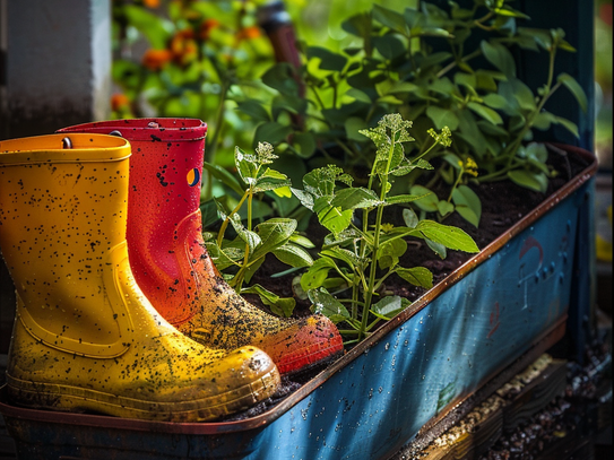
Quick one: the leafy plant in planter seen at [372, 236] or the boot sole seen at [140, 406], which is farther out from the camera? Answer in a sentence. The leafy plant in planter, it's more distant.
For this image, determine the depth of the green leaf seen at [446, 235]. Answer in a sentence. The green leaf seen at [446, 235] sits about 1.09 meters away.
Tell me how far into the scene the point at [554, 234] sits, measured from the camera. Tell me briefly. Around 1.41 meters.
Quick one: the plant stem seen at [377, 243] or the point at [519, 104], which is farther out from the camera? Answer in a sentence. The point at [519, 104] is the more distant one.
From where this photo was taken, how far away is the point at [535, 150]? Tell me briefly. Depth: 1.47 meters.
From the camera's point of view, is the point at [533, 114] more than 2.5 meters away? no
